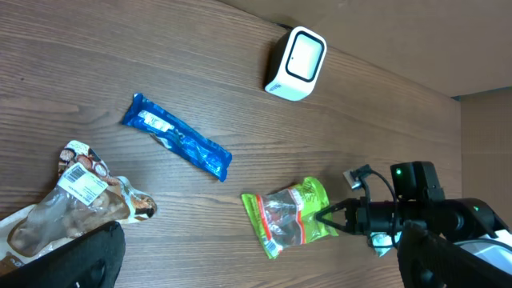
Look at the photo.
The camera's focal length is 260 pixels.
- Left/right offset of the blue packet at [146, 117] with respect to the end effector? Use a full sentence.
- To line the gripper up with the blue packet at [146, 117], it needs to move 0.17 m left.
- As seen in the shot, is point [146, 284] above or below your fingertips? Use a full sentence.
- In the shot, point [146, 284] is below the fingertips.
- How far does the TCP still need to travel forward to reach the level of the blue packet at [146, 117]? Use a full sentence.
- The gripper's remaining advance to be level with the blue packet at [146, 117] is 0.31 m.
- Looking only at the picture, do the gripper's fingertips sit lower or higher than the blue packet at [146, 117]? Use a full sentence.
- The gripper's fingertips are lower in the picture.
